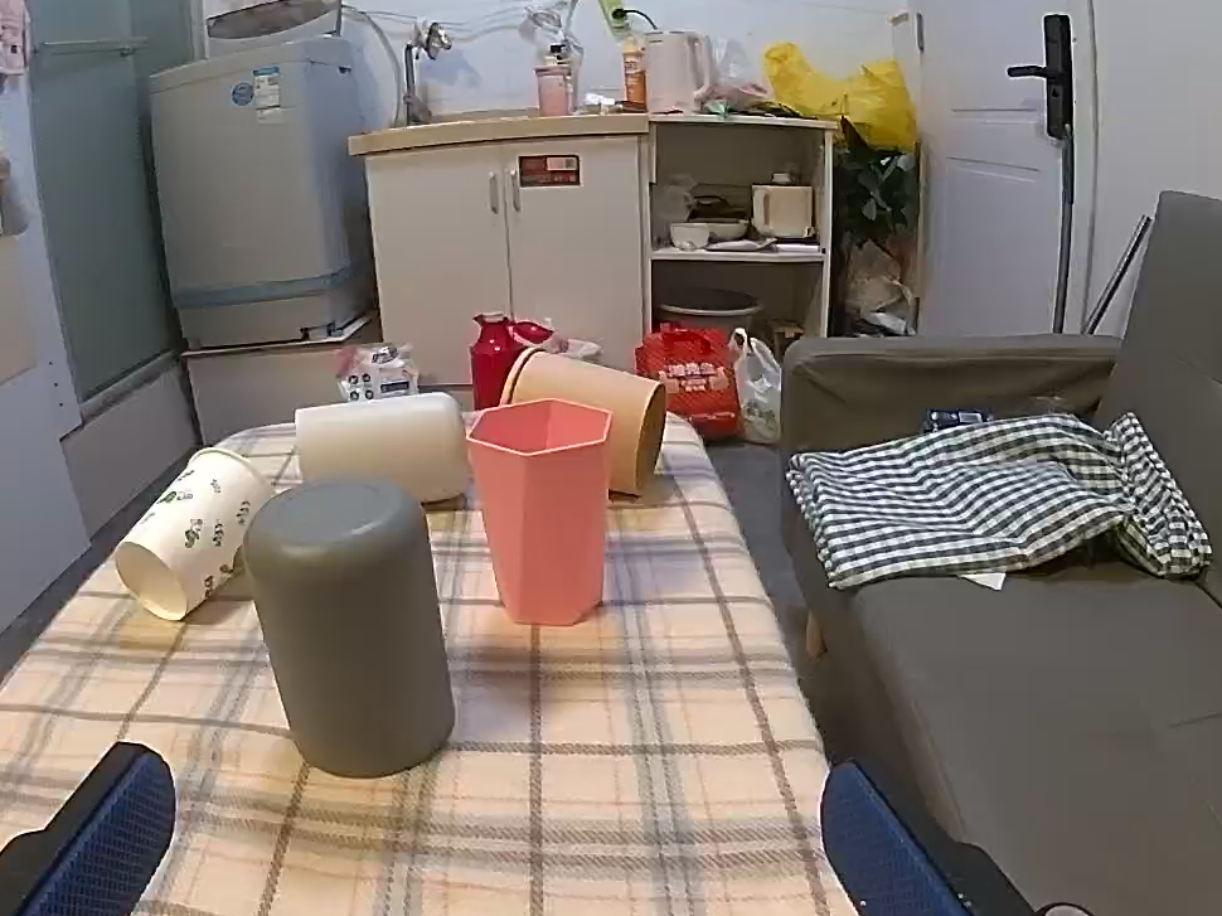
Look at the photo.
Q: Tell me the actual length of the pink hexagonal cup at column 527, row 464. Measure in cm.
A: 11.0 centimetres
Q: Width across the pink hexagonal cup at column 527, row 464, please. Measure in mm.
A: 57 millimetres
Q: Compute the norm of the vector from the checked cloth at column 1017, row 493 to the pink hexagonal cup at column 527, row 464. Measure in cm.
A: 73.0 centimetres
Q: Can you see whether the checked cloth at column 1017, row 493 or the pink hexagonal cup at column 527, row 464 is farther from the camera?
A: the checked cloth
